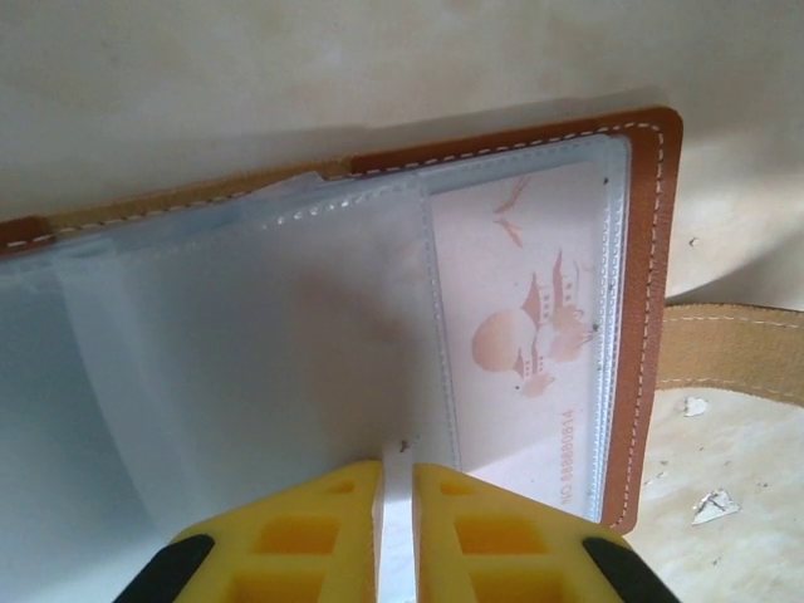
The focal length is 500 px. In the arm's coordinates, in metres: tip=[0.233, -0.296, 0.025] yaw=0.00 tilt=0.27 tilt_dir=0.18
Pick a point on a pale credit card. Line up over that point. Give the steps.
Pale credit card: pixel (528, 339)
Where the gripper would land: (392, 472)
Offset right in the picture ≈ 0.026 m
Offset up in the picture ≈ 0.026 m
Picture right, in the arm's axes = (cos(yaw), sin(yaw)) = (cos(0.00), sin(0.00)) = (1.000, 0.000)
Picture up, in the arm's axes = (-sin(yaw), cos(yaw)) = (0.000, 1.000)
Move = offset right × picture right + offset up × picture up = 0.026 × (1.000, 0.000) + 0.026 × (0.000, 1.000) = (0.026, 0.026) m
Goal = tip + move = (0.233, -0.296) + (0.026, 0.026) = (0.259, -0.270) m
Distance to move = √(0.026² + 0.026²) = 0.037 m
Lined up to begin with (within 0.02 m)? 0.037 ≥ 0.02, so no
